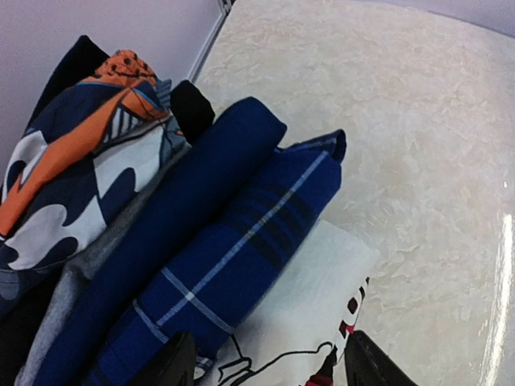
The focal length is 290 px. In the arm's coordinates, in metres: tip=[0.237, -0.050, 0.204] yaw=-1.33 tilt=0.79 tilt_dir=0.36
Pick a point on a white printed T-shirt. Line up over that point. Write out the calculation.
White printed T-shirt: pixel (296, 312)
Spot straight below the gripper: (282, 331)
Offset right in the picture ≈ 0.007 m
Offset up in the picture ≈ 0.011 m
Picture right, in the arm's axes = (cos(yaw), sin(yaw)) = (cos(-1.33), sin(-1.33)) = (0.238, -0.971)
Picture up, in the arm's axes = (-sin(yaw), cos(yaw)) = (0.971, 0.238)
Move = offset right × picture right + offset up × picture up = 0.007 × (0.238, -0.971) + 0.011 × (0.971, 0.238) = (0.012, -0.004) m
Goal = tip + move = (0.237, -0.050) + (0.012, -0.004) = (0.249, -0.054) m
Distance to move = √(0.012² + (-0.004)²) = 0.013 m
Already lined up (within 0.02 m)? 0.013 < 0.02, so yes
